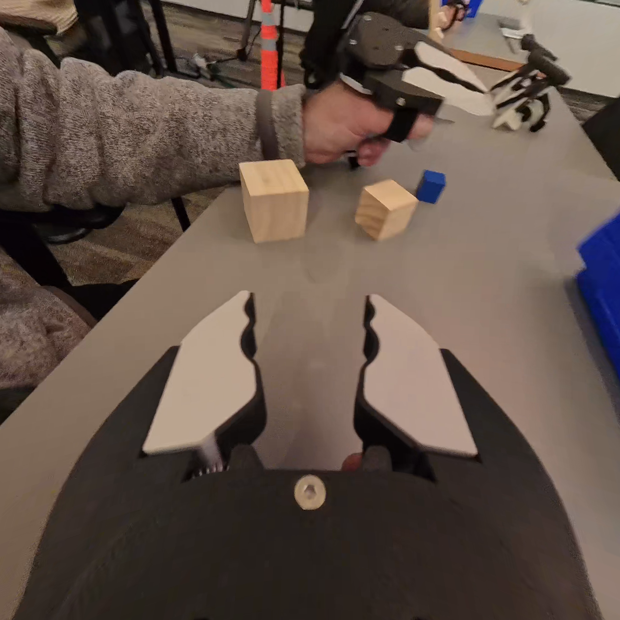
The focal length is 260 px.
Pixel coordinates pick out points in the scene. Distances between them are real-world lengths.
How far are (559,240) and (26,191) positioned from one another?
0.561 metres

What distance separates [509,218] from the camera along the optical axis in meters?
0.318

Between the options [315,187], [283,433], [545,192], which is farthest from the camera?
[545,192]

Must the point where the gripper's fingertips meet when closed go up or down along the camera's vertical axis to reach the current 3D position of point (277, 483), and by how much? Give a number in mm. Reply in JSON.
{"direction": "down", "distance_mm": 42}

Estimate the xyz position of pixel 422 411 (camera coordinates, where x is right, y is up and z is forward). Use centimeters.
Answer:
(3.0, -2.7, 7.0)

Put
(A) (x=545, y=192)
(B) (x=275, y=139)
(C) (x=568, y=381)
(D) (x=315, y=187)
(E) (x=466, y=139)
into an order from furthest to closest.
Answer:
(E) (x=466, y=139) → (A) (x=545, y=192) → (D) (x=315, y=187) → (B) (x=275, y=139) → (C) (x=568, y=381)

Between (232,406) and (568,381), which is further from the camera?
(568,381)

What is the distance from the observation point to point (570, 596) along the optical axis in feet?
0.137

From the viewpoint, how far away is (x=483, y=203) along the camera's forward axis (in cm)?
33.2

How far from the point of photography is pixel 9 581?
11.6 centimetres

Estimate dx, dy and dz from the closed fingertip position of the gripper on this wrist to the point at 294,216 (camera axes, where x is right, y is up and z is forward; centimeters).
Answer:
(-1.5, 7.9, 9.5)

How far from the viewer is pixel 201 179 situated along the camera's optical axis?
28.5cm

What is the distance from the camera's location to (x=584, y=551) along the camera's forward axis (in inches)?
5.61

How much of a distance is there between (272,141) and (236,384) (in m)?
0.274

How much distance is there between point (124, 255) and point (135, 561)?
1.516 m

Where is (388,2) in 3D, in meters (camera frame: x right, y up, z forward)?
(0.388, 1.515, 1.282)

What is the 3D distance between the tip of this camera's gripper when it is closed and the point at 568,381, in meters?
0.216

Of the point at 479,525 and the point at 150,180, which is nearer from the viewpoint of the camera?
the point at 479,525

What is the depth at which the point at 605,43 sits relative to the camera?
3065 mm

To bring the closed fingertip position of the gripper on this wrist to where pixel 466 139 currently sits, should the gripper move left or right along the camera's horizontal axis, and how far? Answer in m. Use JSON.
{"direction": "right", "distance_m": 0.425}

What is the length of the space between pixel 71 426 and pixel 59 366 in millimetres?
43

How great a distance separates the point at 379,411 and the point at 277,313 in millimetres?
149

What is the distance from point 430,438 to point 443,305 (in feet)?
0.633

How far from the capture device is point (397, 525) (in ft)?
0.151

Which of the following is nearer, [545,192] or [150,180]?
[150,180]

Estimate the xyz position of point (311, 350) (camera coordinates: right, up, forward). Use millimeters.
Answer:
(1, -31, 194)

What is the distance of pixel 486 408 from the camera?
0.072 m
